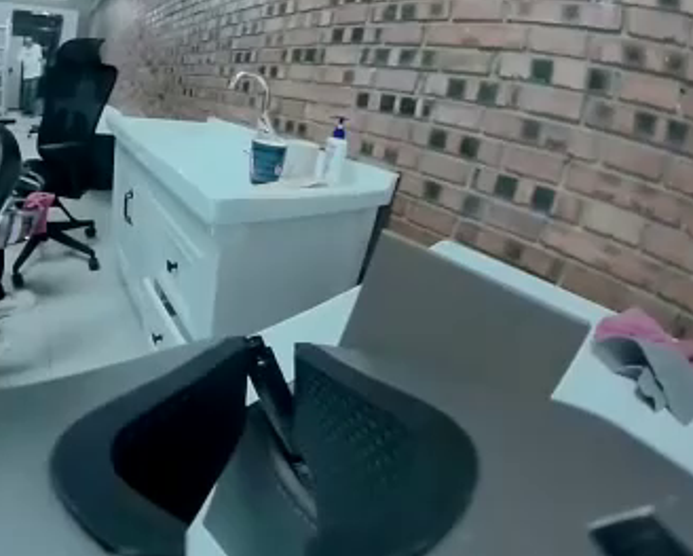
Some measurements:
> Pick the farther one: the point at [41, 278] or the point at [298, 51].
point at [41, 278]
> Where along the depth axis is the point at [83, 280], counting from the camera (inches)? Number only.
50.6
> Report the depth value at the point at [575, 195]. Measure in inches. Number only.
21.9
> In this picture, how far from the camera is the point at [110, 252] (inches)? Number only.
59.2
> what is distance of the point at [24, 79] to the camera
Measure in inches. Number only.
109.4
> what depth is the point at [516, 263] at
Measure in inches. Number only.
26.3
